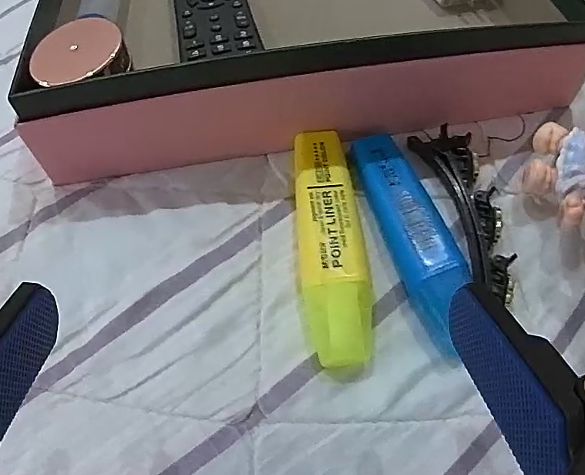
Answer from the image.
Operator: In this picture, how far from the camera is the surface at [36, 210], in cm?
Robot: 19.8 cm
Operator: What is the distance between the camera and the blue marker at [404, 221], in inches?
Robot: 7.3 in
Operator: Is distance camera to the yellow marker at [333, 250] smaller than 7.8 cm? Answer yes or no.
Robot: no
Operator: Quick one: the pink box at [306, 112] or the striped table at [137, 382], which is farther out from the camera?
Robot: the pink box
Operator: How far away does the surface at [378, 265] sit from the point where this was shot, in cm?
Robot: 19.0 cm
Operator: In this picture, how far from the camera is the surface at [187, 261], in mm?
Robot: 189 mm
